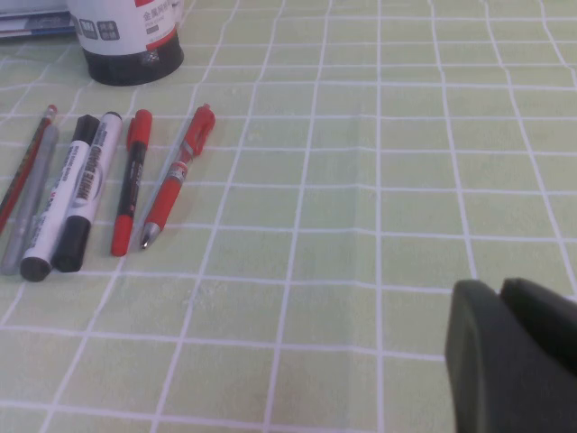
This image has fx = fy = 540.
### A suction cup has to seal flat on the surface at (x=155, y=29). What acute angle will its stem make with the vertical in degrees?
89°

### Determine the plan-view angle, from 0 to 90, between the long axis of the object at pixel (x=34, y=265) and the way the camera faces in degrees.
1°

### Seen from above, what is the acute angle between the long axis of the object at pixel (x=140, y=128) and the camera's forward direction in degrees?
1°

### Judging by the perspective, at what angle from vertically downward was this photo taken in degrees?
47°

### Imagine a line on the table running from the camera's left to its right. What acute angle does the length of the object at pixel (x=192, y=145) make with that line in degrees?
82°

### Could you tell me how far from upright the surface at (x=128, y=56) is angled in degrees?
3°

